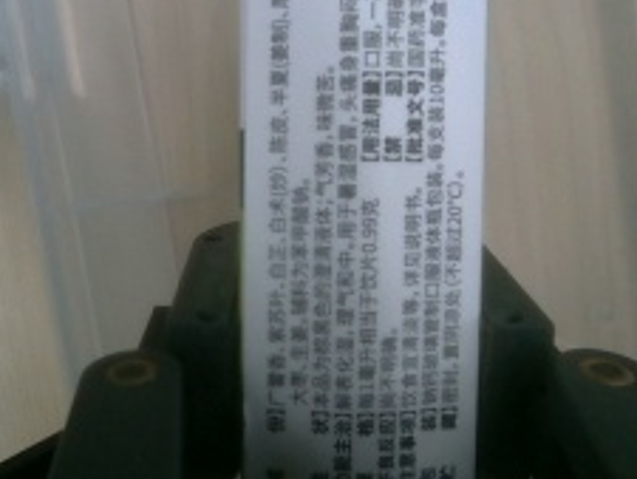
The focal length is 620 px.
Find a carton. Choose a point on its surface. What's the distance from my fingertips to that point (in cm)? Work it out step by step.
Where the fingertips would meet: at (322, 265), depth ≈ 11.2 cm
Carton: at (363, 157), depth ≈ 6.9 cm
Ahead = object depth - fingertip depth = 6.9 - 11.2 = -4.3 cm
Right of the fingertips ≈ 0.1 cm
Down from the fingertips ≈ -1.5 cm
Straight-line distance = sqrt(ahead^2 + right^2 + down^2) = sqrt((-4.3)^2 + 0.1^2 + (-1.5)^2) = 4.6 cm
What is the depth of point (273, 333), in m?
0.071
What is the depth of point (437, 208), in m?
0.071
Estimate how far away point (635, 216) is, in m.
0.221
